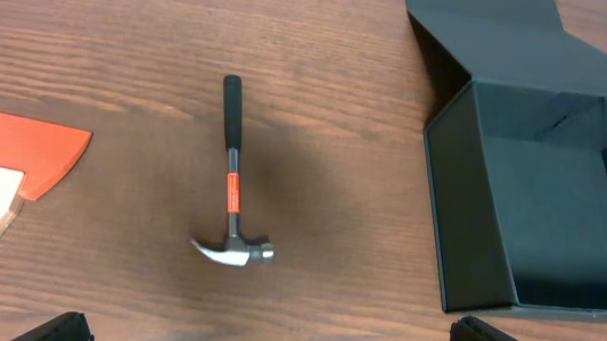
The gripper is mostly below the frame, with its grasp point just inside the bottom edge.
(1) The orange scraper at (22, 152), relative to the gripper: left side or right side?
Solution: left
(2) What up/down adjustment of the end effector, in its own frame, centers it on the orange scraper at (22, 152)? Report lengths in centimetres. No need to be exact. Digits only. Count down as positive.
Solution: 2
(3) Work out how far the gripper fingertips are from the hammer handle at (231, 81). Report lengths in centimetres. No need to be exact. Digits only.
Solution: 30
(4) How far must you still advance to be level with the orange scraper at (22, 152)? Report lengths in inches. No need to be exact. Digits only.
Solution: 9
